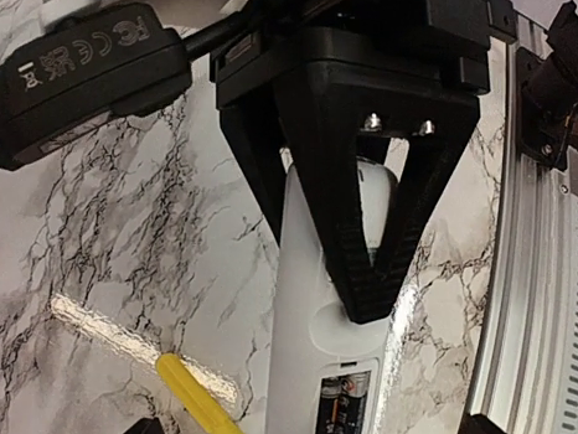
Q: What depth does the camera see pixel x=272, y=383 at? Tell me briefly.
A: From the viewpoint of this photo, pixel x=272, y=383 is 5.4 inches away.
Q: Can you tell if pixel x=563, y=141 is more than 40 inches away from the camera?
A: No.
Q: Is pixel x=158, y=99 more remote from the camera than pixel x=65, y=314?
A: No.
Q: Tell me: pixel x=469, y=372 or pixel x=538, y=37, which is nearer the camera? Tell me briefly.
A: Of pixel x=469, y=372 and pixel x=538, y=37, the camera is closer to pixel x=469, y=372.
